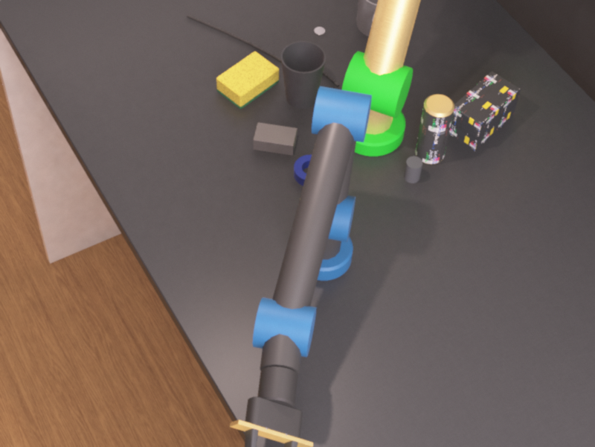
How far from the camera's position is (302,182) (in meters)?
1.979

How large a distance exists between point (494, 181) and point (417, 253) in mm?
220

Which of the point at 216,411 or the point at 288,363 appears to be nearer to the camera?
the point at 288,363

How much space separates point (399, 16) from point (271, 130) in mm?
317

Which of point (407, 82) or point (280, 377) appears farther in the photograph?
point (407, 82)

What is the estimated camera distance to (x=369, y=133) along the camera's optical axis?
2.018 m

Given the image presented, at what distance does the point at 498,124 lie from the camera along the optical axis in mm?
2063

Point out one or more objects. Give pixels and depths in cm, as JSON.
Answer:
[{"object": "box", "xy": [483, 110], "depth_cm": 201.0}, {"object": "sponge", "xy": [248, 80], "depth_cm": 208.5}]

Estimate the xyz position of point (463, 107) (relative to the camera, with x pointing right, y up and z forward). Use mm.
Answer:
(298, 208, 2012)

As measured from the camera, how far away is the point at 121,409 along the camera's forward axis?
8.900 feet

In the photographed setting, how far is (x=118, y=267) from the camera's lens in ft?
9.708

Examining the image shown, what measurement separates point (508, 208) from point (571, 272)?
163 mm

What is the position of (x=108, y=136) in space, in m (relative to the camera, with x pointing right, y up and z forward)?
(-0.343, 0.158, 2.039)

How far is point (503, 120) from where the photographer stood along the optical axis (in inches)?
81.54

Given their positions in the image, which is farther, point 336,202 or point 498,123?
point 498,123

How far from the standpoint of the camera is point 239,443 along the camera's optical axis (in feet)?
8.758

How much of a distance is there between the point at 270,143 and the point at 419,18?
1.527 ft

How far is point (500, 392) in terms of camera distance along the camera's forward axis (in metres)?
1.754
